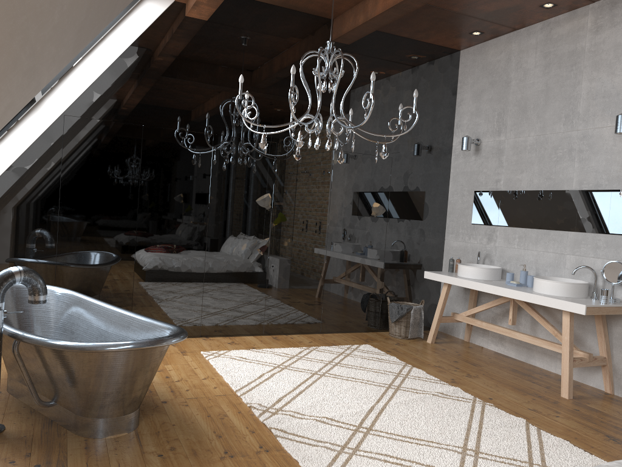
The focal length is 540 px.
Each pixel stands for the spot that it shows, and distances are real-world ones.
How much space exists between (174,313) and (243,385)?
1521mm

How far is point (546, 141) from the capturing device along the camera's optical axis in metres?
5.20

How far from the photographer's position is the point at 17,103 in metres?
2.74

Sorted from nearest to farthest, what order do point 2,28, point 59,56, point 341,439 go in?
point 2,28 → point 59,56 → point 341,439

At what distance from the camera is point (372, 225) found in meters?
6.07

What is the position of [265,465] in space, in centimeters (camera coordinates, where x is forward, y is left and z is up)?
(278, 24, -119)

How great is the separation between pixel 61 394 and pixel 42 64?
176 cm

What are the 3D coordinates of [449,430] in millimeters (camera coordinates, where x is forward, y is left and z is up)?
(3389, -869, -1236)

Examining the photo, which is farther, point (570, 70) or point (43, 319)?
point (570, 70)

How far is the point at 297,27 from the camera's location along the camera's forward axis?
5.54 meters

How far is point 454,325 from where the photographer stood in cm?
627

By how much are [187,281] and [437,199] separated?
3068mm

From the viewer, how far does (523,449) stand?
3.18 m

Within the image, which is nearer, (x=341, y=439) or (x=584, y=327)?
(x=341, y=439)

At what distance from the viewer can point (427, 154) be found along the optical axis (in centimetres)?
632

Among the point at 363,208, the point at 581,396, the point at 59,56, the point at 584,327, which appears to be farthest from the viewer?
the point at 363,208

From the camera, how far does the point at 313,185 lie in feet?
18.8

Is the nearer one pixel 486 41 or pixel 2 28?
pixel 2 28

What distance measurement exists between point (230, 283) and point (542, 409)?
301 centimetres

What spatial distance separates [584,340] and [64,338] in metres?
4.26

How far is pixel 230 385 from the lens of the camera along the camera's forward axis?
396cm

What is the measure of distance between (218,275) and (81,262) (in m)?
1.27

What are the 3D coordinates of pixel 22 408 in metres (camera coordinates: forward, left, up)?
(3.27, 1.75, -1.06)
